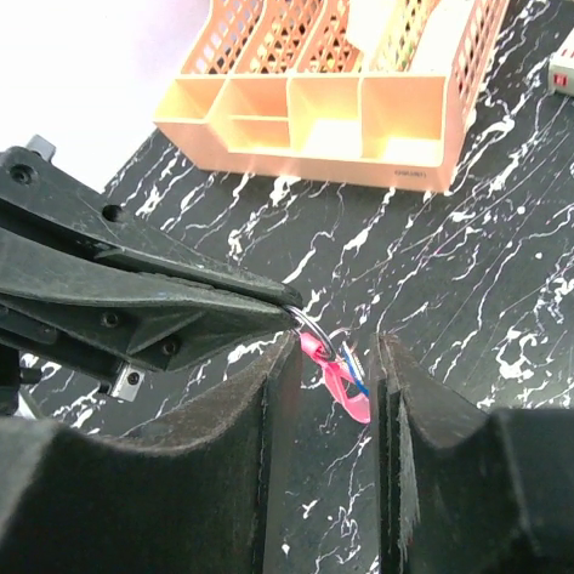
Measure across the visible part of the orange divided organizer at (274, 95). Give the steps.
Actual size: about 33.3 cm
Edges: (184, 64), (477, 92)
Size in the image = sqrt((477 - 184)^2 + (92 - 64)^2) = 294 px
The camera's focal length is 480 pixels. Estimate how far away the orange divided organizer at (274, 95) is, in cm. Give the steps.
Depth = focal length * actual size / size in the image = 480 * 33.3 / 294 = 54.4 cm
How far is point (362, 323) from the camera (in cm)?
43.4
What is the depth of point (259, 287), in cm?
18.4
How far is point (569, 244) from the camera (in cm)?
40.2
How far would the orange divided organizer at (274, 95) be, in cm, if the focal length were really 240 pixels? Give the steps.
Depth = focal length * actual size / size in the image = 240 * 33.3 / 294 = 27.2 cm
